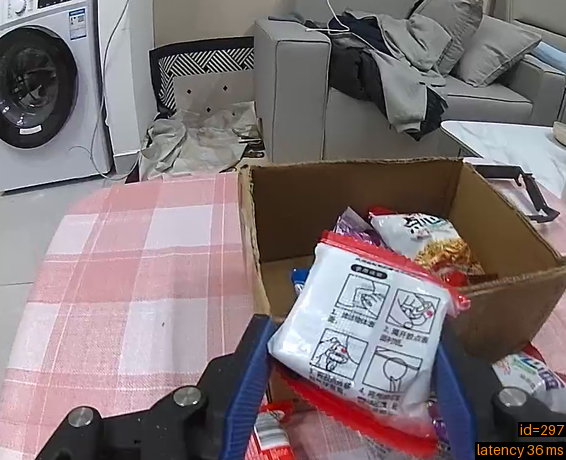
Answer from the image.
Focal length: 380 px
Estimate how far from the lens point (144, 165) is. 140.6 cm.
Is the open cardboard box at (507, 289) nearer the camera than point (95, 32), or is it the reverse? The open cardboard box at (507, 289).
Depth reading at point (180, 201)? 45.4 cm.
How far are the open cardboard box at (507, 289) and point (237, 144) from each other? 155.7 cm.
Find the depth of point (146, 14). 142.5 cm.
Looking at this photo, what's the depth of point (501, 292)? 18.4 cm.
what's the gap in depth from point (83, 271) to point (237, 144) 129.6 cm.
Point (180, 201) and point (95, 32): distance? 115.1 cm.
